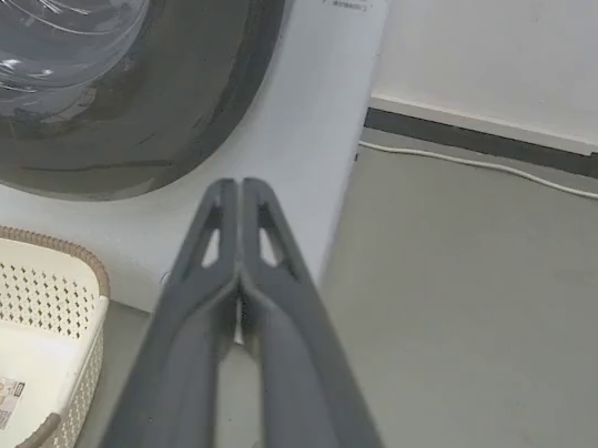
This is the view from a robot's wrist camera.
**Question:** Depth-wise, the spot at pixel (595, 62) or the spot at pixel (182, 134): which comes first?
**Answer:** The spot at pixel (182, 134) is nearer.

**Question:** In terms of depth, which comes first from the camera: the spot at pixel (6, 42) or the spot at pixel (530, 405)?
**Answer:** The spot at pixel (6, 42) is closest.

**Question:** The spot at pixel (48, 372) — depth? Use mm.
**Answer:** It's 605 millimeters away.

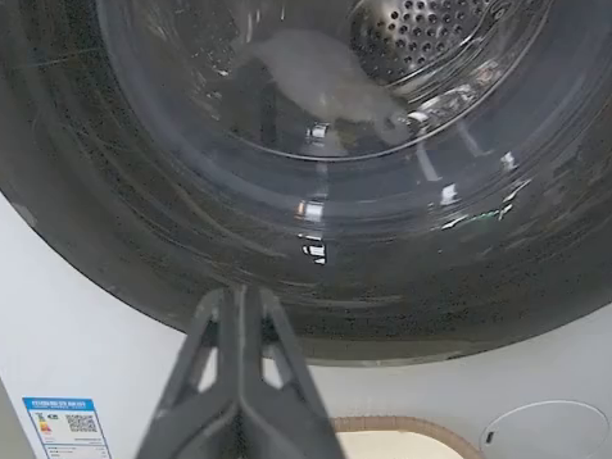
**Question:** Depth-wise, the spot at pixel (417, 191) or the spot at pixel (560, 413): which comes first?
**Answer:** The spot at pixel (417, 191) is nearer.

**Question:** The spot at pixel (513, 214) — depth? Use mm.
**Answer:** It's 407 millimeters away.

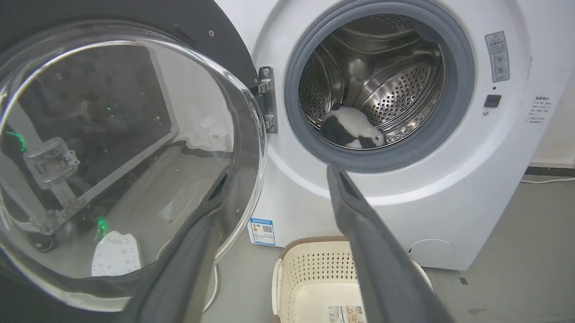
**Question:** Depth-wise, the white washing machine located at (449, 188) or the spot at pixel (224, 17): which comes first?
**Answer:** The spot at pixel (224, 17) is nearer.

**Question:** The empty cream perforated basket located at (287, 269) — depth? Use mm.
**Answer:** It's 538 millimeters away.

